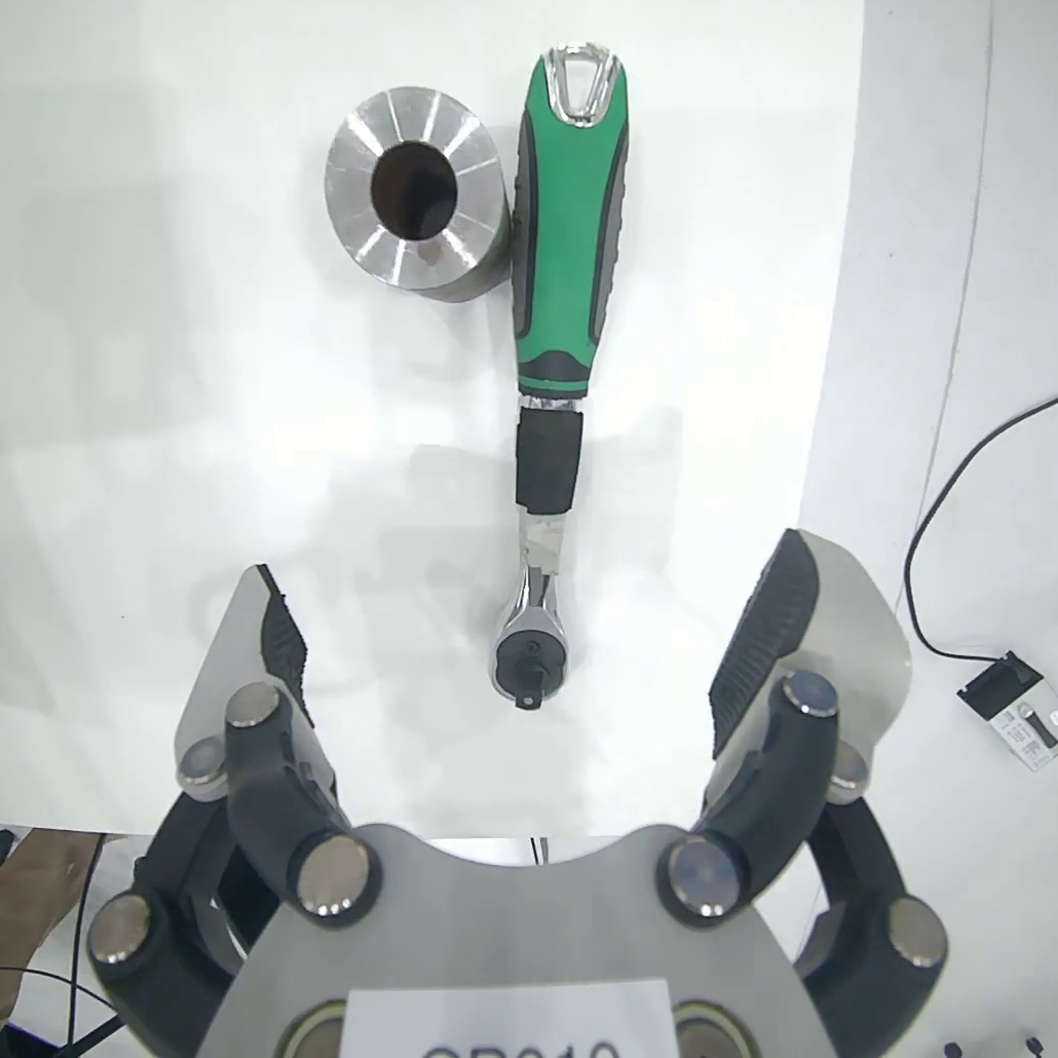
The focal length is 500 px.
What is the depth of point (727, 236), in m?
0.151
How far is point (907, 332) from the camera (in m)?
0.703
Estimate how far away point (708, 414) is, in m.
0.173
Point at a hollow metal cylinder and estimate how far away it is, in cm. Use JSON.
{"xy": [413, 175], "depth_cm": 11.6}
